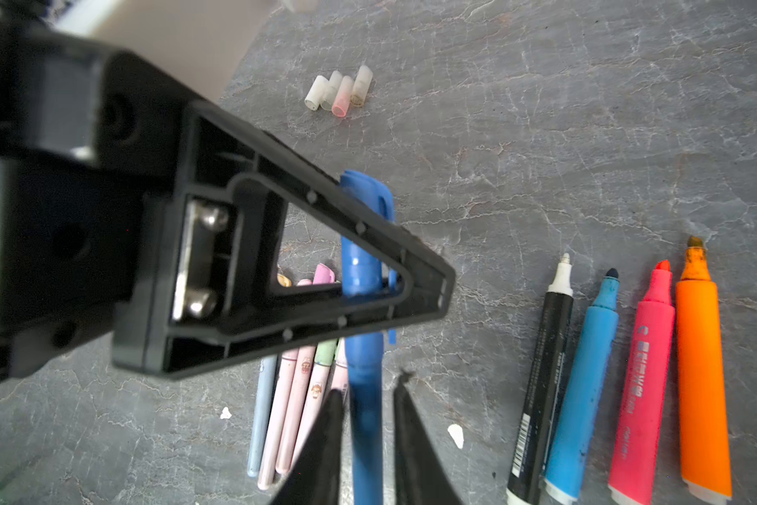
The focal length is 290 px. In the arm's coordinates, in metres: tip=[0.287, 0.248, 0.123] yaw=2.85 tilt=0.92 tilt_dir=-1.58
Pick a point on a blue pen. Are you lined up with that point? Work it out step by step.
Blue pen: pixel (366, 437)
Going straight down, the gripper lands at: (362, 405)
Offset right in the image ~ 0.002 m
Offset up in the image ~ -0.009 m
Image right, in the arm's axes = (cos(yaw), sin(yaw)) = (cos(2.85), sin(2.85)) = (-0.958, 0.287)
Image up, in the arm's axes = (-sin(yaw), cos(yaw)) = (-0.287, -0.958)
Move = offset right * image right + offset up * image up = 0.002 * (-0.958, 0.287) + (-0.009) * (-0.287, -0.958) = (0.001, 0.009) m
Target = tip + move = (0.287, 0.248) + (0.001, 0.009) = (0.288, 0.257) m
Length of the move = sqrt(0.001**2 + 0.009**2) = 0.009 m
Lined up (within 0.02 m)? 0.009 < 0.02, so yes
